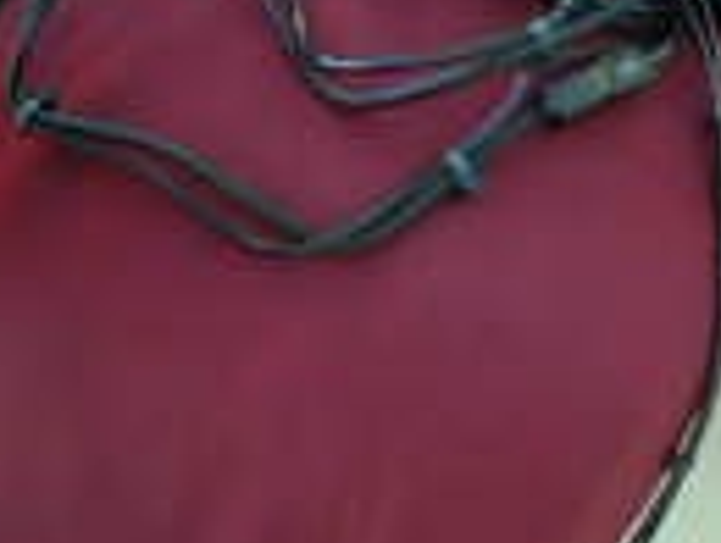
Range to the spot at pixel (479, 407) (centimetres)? roughly 11.8 cm
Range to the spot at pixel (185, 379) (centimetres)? roughly 11.9 cm
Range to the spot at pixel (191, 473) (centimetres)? roughly 11.6 cm
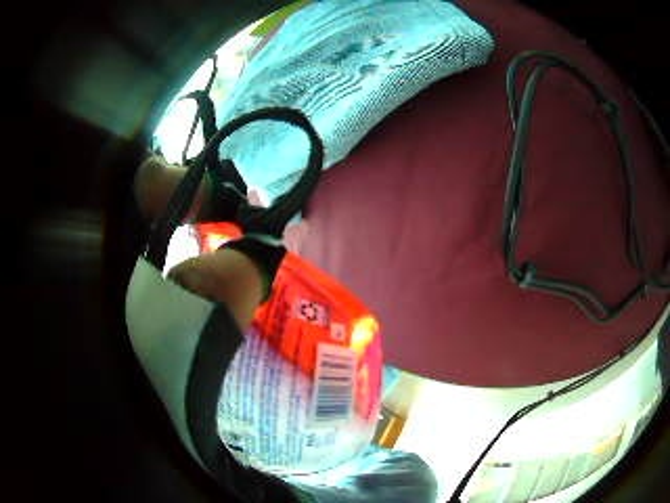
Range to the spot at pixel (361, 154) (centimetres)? roughly 10.7 cm
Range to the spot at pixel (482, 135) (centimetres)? roughly 6.4 cm
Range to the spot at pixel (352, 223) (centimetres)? roughly 14.5 cm
